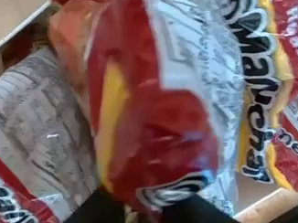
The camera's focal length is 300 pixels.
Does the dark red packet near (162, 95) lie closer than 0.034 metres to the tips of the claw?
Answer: no
